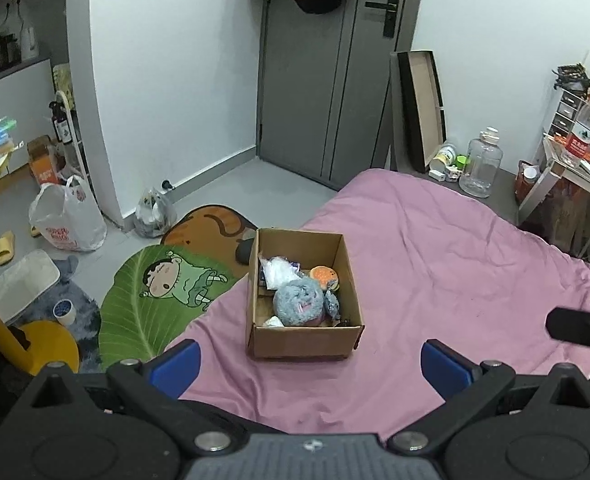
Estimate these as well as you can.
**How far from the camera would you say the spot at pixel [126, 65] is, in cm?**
I'd say 101.7 cm.

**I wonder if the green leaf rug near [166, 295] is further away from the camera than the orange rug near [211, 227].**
no

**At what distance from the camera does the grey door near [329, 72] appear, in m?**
1.408 m from the camera.

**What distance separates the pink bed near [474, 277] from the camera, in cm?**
63.6 cm or so.

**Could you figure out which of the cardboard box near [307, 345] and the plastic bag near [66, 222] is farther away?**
Probably the plastic bag.

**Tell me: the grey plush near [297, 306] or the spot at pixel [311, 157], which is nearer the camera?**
It's the grey plush near [297, 306].

